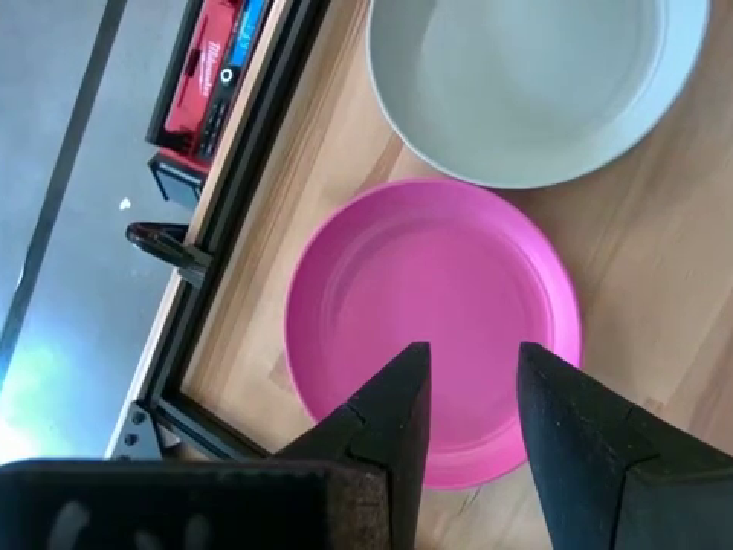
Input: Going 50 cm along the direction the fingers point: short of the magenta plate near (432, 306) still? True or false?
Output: False
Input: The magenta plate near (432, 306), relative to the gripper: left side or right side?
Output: left
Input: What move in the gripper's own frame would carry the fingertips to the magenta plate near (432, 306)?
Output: 1.3 cm to the left, 7.5 cm down and 20.9 cm forward
